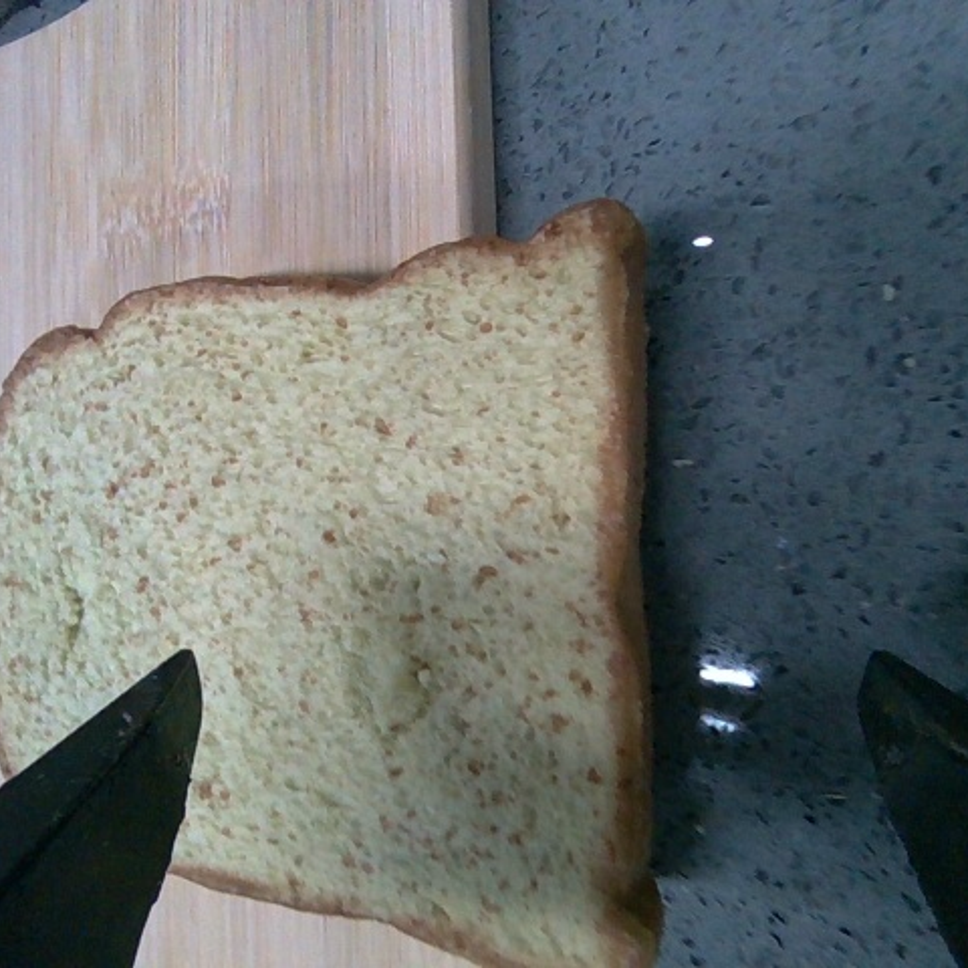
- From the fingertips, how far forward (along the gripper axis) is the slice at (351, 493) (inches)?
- 1.5 in
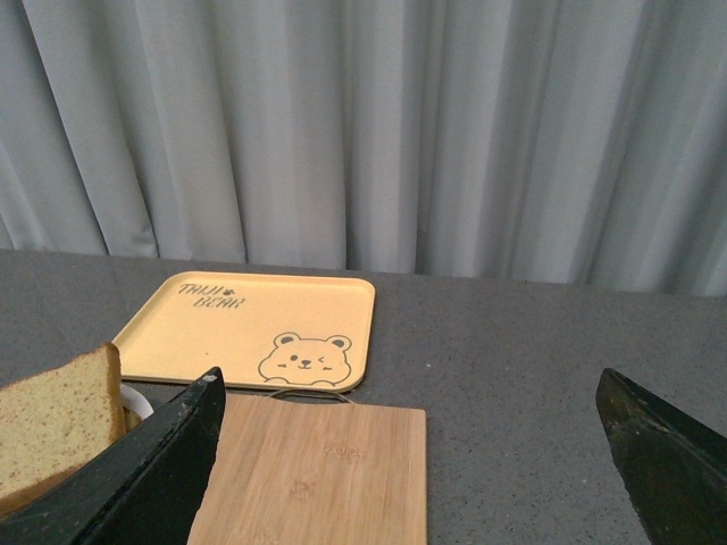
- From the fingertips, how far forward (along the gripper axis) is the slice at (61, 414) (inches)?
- 7.2 in
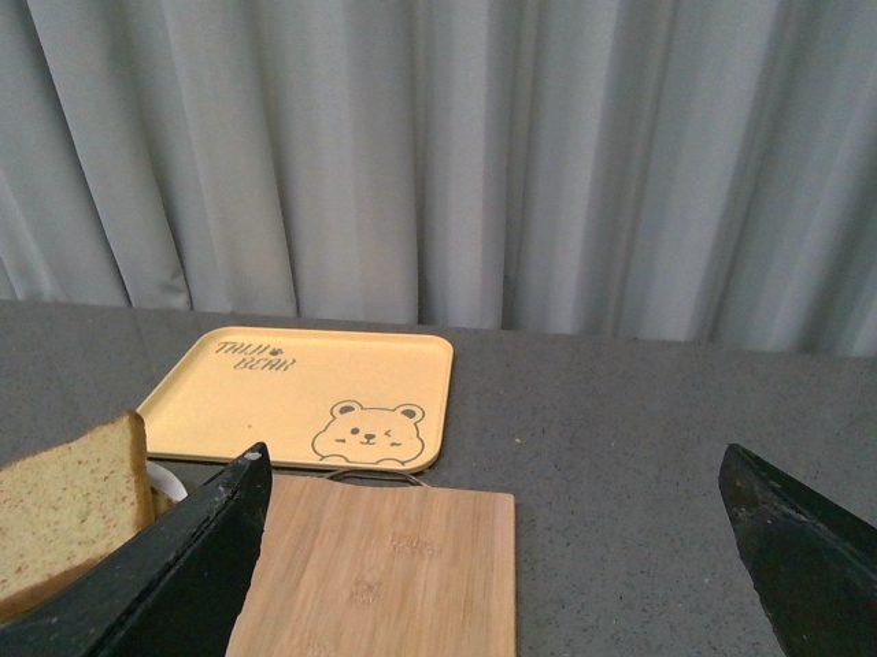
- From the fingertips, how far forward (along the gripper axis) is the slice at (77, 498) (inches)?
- 7.2 in
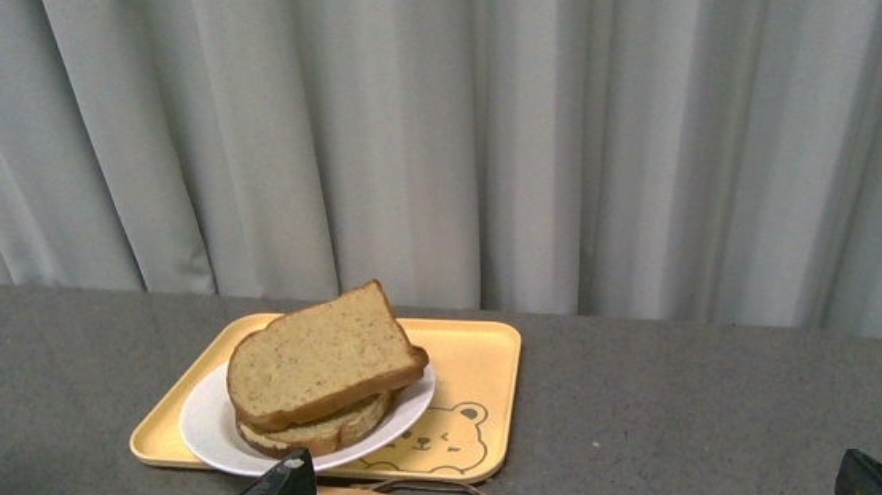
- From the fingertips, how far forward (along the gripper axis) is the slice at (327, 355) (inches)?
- 13.3 in
